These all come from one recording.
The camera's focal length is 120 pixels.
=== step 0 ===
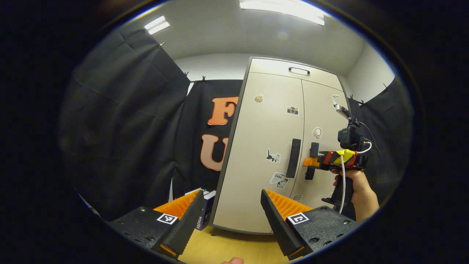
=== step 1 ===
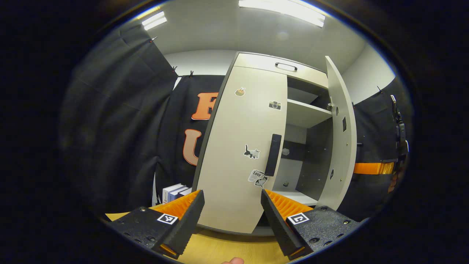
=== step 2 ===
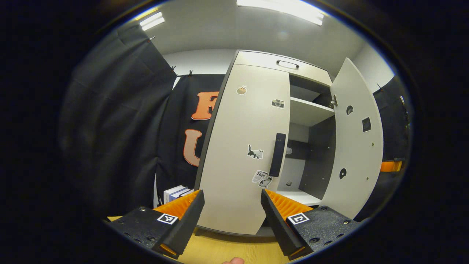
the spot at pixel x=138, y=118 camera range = 25.7 in.
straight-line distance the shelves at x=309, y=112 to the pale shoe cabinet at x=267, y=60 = 13.8 in.
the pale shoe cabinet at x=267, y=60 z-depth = 18.1 in.
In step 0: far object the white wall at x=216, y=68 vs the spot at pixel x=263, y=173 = The white wall at x=216, y=68.
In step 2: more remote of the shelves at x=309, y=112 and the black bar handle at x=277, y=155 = The shelves.
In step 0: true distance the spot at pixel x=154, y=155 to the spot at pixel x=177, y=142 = 11.1 in.
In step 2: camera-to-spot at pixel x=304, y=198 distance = 16.0 in.
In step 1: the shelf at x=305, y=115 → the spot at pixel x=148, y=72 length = 44.2 in.
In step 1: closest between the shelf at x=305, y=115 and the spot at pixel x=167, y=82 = The shelf at x=305, y=115.
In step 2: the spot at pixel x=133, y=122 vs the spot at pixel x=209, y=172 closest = The spot at pixel x=209, y=172.
